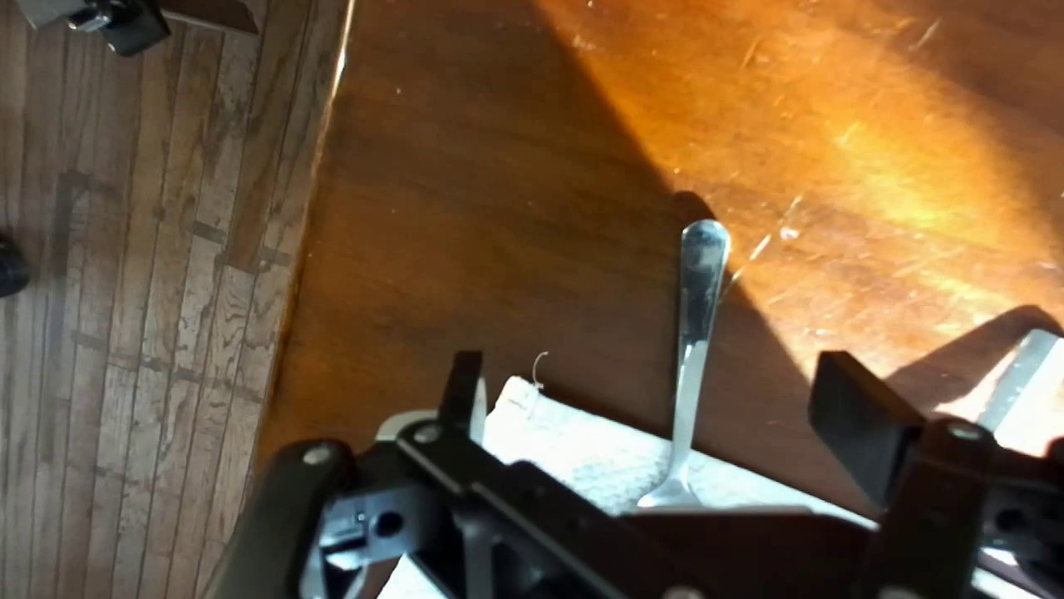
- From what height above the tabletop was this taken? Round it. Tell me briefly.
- The lens's height over the tabletop is 7in.
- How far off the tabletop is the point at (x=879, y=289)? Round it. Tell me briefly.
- The point at (x=879, y=289) is 0in above the tabletop.
